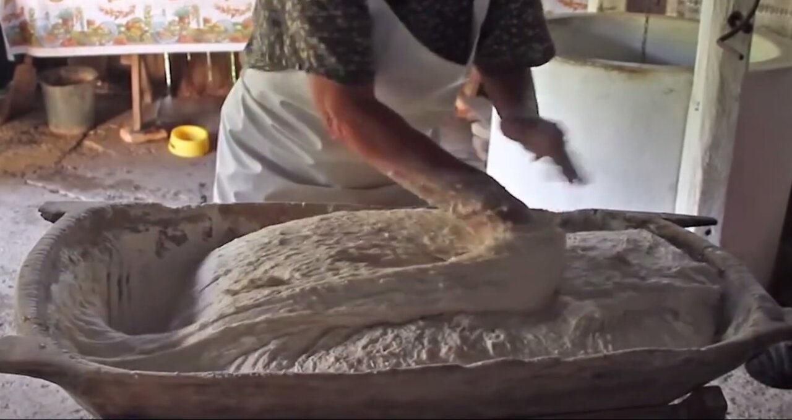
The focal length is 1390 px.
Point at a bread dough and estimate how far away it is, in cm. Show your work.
Position in the image: (424, 299)
Opposite edges: (81, 347), (713, 285)
Size in the image = sqrt((713 - 81)^2 + (347 - 285)^2) = 635 px
Real size: about 106.1 cm
Distance = focal length * real size / size in the image = 1390 * 106.1 / 635 = 232.3 cm
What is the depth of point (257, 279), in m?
2.34
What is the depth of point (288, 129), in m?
2.83
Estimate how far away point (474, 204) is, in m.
2.33
